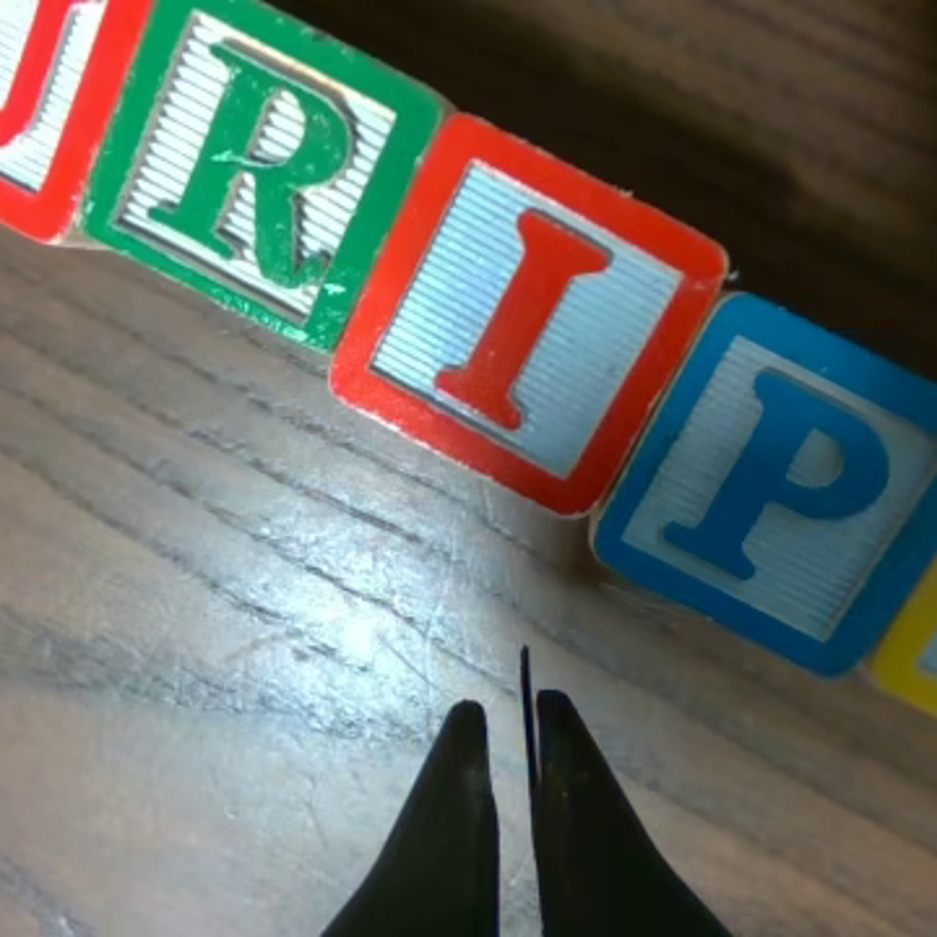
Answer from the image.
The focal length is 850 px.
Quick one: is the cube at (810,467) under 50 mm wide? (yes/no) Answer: Yes
